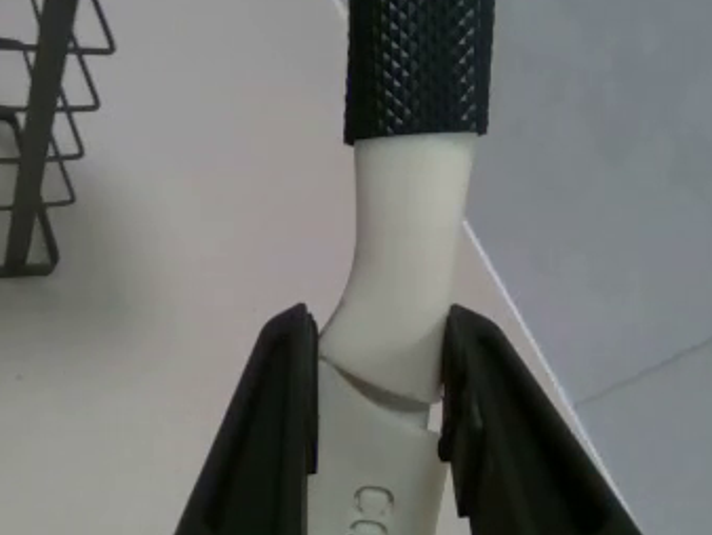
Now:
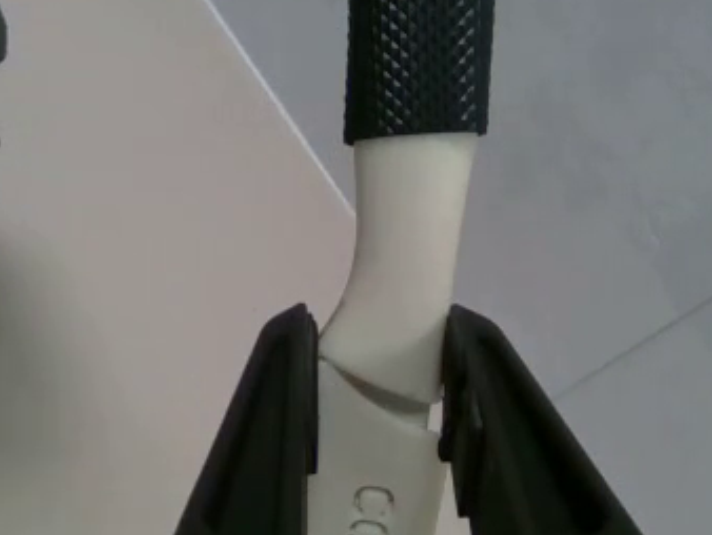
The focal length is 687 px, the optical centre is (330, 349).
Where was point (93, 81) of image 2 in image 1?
[191, 9]
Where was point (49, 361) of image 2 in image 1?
[133, 288]
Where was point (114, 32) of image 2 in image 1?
out of view
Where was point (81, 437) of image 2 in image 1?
[159, 367]
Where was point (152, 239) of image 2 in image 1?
[240, 175]
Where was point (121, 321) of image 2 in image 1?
[205, 255]
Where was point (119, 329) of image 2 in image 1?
[202, 263]
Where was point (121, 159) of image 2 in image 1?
[214, 91]
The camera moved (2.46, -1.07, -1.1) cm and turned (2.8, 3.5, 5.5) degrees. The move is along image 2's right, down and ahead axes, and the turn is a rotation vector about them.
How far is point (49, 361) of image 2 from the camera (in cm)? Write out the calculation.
In image 1: (133, 288)
Lens distortion: small
With the camera's turn undone = (133, 288) rotated by (-2.8, -3.5, -5.5) degrees = (84, 342)
Disparity in x = 84 − 49 = 35 px
Pixels from centre = 84 − 330 = -246 px
Depth = (focal length × move right − pixels from centre × move ahead) ÷ disparity = (687 × 2.46 − (-246) × (-1.1)) ÷ 35 = (1690.02 − 270.6) ÷ 35 = 1419.42 ÷ 35 = 40.6 cm
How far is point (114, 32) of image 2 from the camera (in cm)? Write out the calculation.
In image 1: out of view, so can't triangulate
Depth by eye ≈ 56.7 cm
